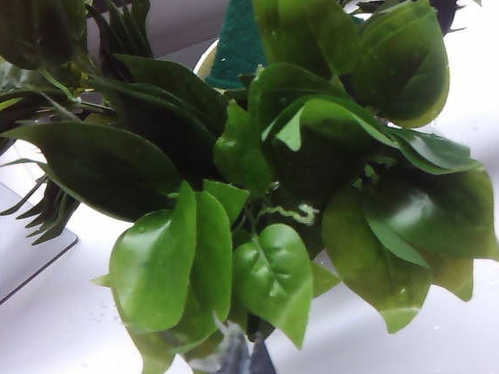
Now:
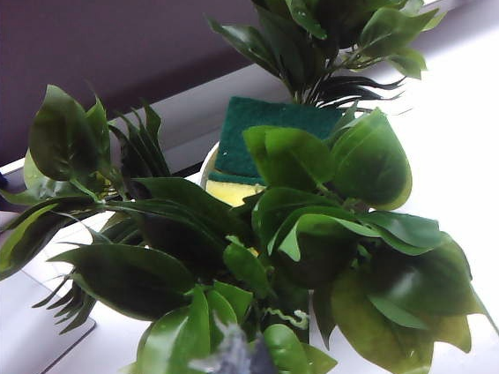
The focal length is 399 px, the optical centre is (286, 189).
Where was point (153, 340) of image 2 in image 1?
[129, 242]
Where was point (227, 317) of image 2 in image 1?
[218, 219]
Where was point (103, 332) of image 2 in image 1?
[84, 247]
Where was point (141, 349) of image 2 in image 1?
[115, 252]
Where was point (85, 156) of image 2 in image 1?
[58, 37]
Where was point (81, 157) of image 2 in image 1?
[51, 42]
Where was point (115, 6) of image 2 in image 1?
out of view
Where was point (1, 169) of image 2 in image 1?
out of view
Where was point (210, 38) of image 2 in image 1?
out of view
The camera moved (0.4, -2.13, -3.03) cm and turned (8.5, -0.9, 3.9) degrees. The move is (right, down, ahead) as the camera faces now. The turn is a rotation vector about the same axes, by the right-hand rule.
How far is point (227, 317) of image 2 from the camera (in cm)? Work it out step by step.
Same point in image 1: (218, 219)
Lens distortion: small
Without the rotation = (218, 219) rotated by (-8.5, 0.9, -3.9) degrees = (227, 284)
Shift in y = 284 - 317 = -33 px
Pixels from centre = 284 - 189 = 95 px
Depth = (focal length × move down - pixels from centre × move ahead) / shift = (399 × (-2.13) - 95 × (-3.03)) / (-33) = (-849.87 - (-287.85)) / (-33) = -562.02 / (-33) = 17.0 cm
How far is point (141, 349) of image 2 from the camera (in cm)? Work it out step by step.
Same point in image 1: (115, 252)
Lens distortion: small
Without the rotation = (115, 252) rotated by (-8.5, 0.9, -3.9) degrees = (123, 326)
Shift in y = 326 - 349 = -23 px
Pixels from centre = 326 - 189 = 137 px
Depth = (focal length × move down - pixels from centre × move ahead) / shift = (399 × (-2.13) - 137 × (-3.03)) / (-23) = (-849.87 - (-415.11)) / (-23) = -434.76 / (-23) = 18.9 cm
